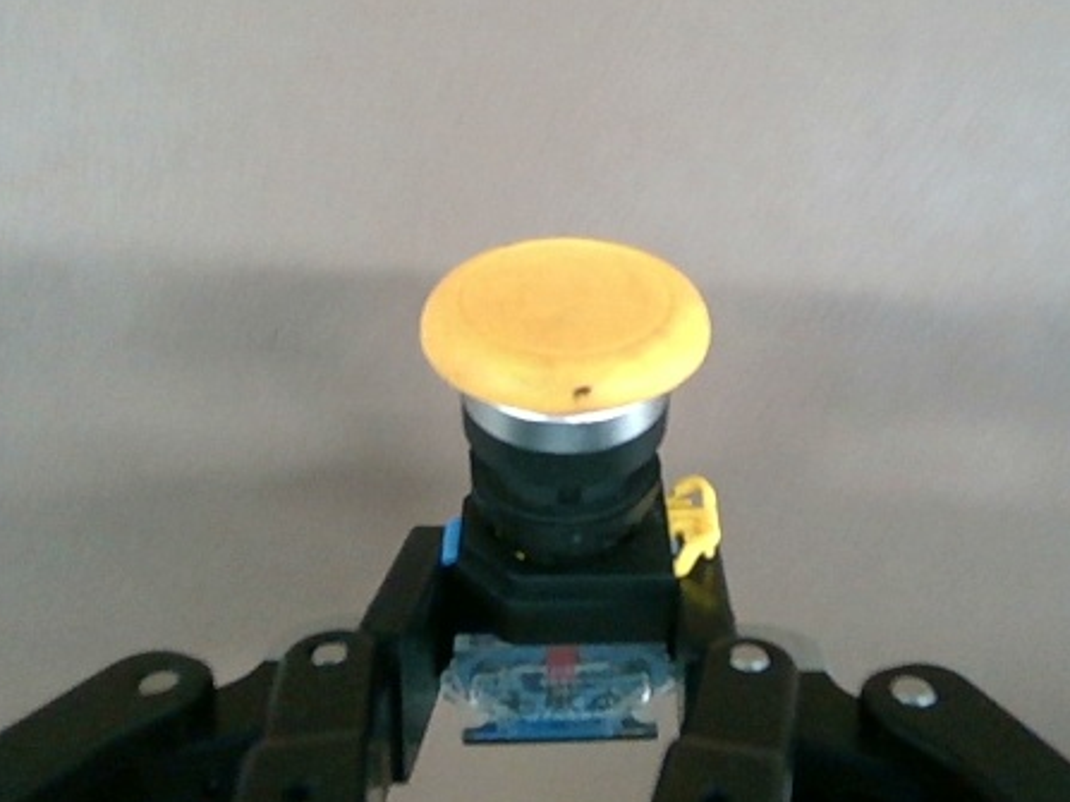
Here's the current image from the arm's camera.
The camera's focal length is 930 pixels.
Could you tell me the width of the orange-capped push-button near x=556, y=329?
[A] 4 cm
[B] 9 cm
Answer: [A] 4 cm
